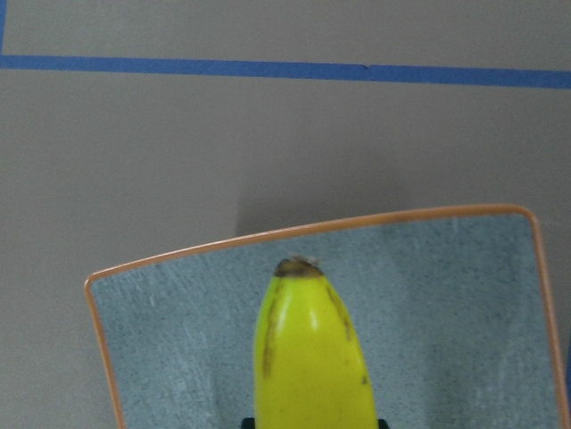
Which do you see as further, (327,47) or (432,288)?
(327,47)

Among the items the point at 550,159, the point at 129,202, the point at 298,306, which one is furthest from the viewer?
the point at 129,202

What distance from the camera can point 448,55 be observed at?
0.25m

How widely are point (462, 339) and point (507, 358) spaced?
0.079ft

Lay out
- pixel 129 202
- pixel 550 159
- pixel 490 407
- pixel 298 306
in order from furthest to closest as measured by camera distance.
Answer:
1. pixel 129 202
2. pixel 550 159
3. pixel 490 407
4. pixel 298 306

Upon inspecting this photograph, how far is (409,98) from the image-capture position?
25.3 cm

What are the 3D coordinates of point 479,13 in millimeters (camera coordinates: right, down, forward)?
(115, -120, 245)

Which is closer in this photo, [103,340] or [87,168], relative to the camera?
[103,340]

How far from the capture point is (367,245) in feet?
0.74

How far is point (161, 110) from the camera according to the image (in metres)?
0.28

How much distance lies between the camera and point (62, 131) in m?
0.30

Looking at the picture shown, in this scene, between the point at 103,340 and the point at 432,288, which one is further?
the point at 103,340

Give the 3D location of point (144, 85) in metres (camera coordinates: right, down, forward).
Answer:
(-0.097, -0.090, 0.285)

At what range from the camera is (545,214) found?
0.784 feet

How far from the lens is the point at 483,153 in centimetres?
24.5

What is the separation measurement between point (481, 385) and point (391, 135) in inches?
5.82

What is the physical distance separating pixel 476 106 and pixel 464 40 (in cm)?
4.0

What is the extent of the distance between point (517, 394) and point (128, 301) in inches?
8.52

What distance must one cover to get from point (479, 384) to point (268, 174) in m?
0.17

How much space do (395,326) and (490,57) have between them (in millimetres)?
166

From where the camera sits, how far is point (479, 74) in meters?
0.24

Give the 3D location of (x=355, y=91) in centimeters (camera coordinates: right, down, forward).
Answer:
(4.4, -7.8, 25.9)

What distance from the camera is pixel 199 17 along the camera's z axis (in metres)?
0.28
